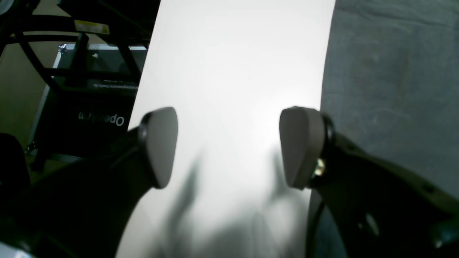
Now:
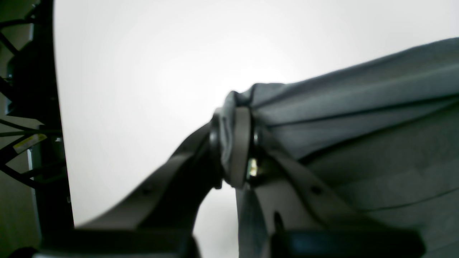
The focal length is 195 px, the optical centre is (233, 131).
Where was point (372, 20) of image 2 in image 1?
out of view
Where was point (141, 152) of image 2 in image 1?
[237, 66]
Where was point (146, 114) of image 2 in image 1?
[260, 30]
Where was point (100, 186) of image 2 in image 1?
[171, 86]
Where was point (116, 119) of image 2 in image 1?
[219, 24]
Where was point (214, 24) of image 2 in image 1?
out of view
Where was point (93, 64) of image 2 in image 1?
out of view
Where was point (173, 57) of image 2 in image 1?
out of view
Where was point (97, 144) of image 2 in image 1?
[185, 42]
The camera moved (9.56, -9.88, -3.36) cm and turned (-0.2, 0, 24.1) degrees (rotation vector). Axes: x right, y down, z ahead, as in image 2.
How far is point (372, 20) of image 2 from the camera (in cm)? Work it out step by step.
Match in image 1: out of view, so can't triangulate
Estimated depth ≈ 18.2 cm
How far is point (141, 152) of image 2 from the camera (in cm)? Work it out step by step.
Match in image 1: (237, 66)
Lens distortion: small
With the camera's turn undone = (237, 66) rotated by (0.2, 0, -24.1) degrees = (210, 69)
Shift in y = 69 − 152 = -83 px
Pixels from centre = 69 − 131 = -62 px
Depth = (focal length × move down − pixels from centre × move ahead) ÷ shift = (195 × (-9.88) − (-62) × (-3.36)) ÷ (-83) = (-1926.6 − 208.32) ÷ (-83) = -2134.92 ÷ (-83) = 25.7 cm
